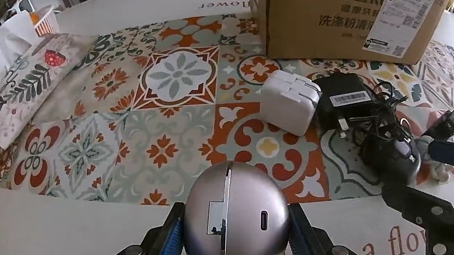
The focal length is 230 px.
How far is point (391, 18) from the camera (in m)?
0.18
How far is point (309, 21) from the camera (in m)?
0.19
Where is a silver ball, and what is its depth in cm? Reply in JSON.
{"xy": [235, 220], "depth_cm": 9.5}
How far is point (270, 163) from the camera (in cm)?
18.6
